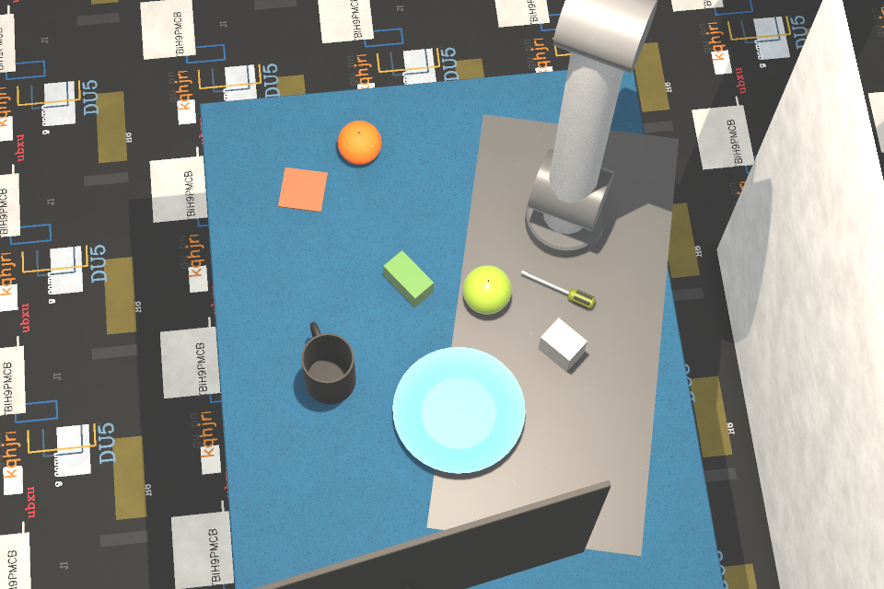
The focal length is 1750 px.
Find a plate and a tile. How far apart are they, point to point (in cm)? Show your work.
Plate: pixel (459, 409), depth: about 265.8 cm
Tile: pixel (303, 190), depth: about 278.9 cm
Offset in the image plane: about 42.2 cm
Depth offset = 278.9 - 265.8 = 13.1 cm
Straight-line distance = sqrt(offset in the image plane^2 + depth offset^2) = sqrt(42.2^2 + 13.1^2) = 44.2 cm
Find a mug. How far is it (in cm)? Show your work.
Position in the image: (328, 367)
Edges: (325, 333), (331, 403)
Apparent span = sqrt((331 - 325)^2 + (403 - 333)^2) = 70 px
Real span: about 10.8 cm
Depth = focal length * real span / apparent span = 1750 * 10.8 / 70 = 270.0 cm
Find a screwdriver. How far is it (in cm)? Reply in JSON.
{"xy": [572, 294], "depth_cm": 271.4}
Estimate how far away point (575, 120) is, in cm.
238.2
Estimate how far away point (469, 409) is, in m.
2.66
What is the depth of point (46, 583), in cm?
344.3
